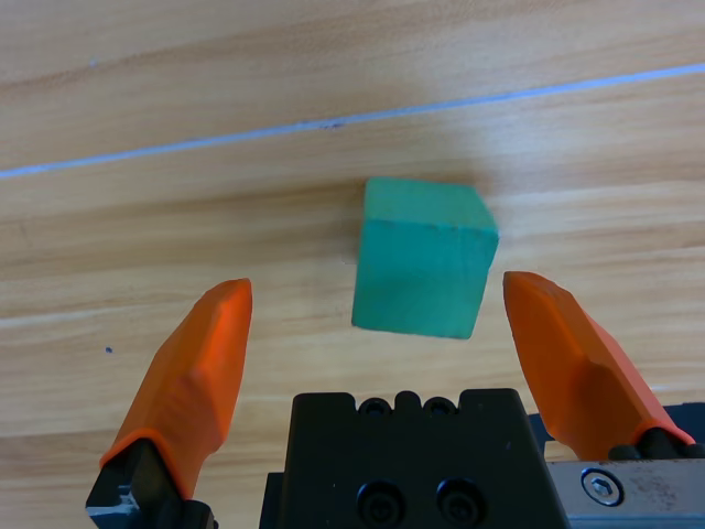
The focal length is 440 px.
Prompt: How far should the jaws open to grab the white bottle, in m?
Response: I don't see the white bottle anywhere in the frame.

